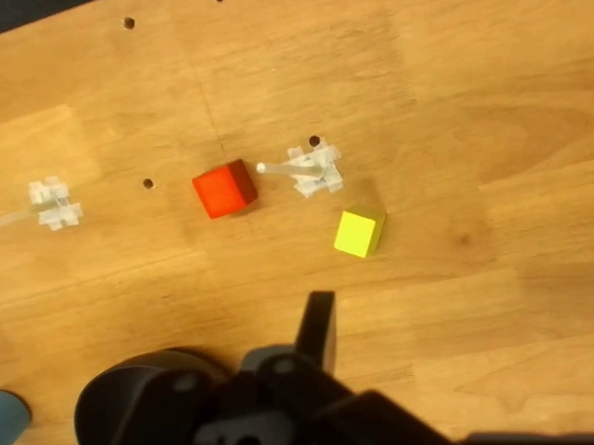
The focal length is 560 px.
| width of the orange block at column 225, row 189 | 4.5 cm |
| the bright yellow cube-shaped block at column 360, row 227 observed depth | 45.3 cm |
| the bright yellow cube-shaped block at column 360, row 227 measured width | 3.4 cm |
